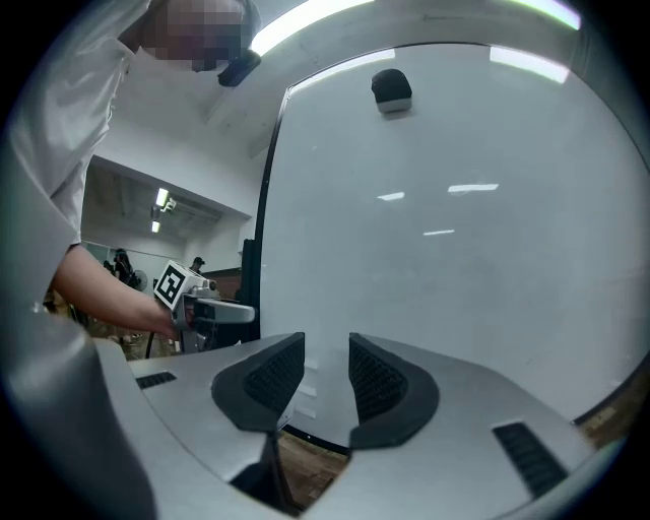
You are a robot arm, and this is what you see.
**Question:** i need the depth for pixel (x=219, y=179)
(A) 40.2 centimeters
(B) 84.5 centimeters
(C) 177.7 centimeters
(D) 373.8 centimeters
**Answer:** (C) 177.7 centimeters

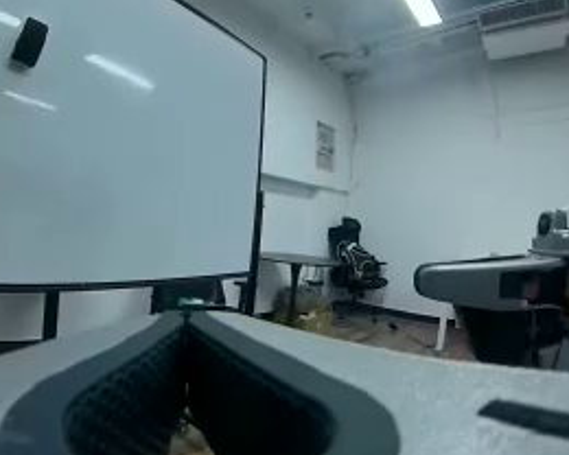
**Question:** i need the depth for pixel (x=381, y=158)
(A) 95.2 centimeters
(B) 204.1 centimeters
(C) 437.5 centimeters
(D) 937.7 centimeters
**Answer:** (C) 437.5 centimeters

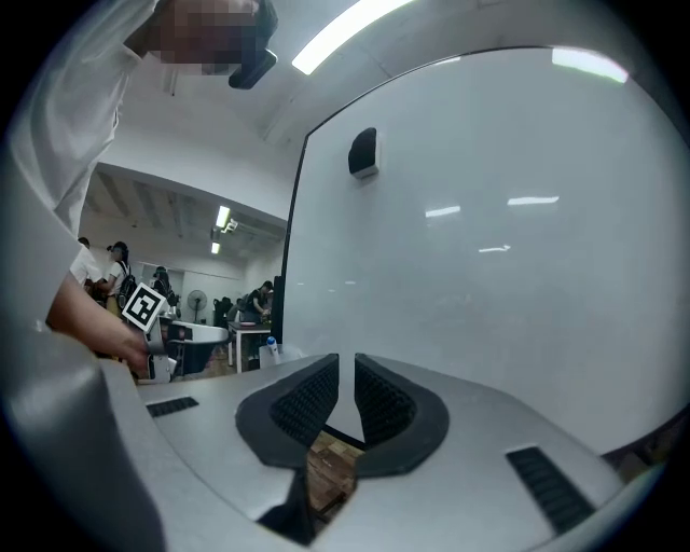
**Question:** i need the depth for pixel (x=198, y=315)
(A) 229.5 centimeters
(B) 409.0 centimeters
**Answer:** (B) 409.0 centimeters

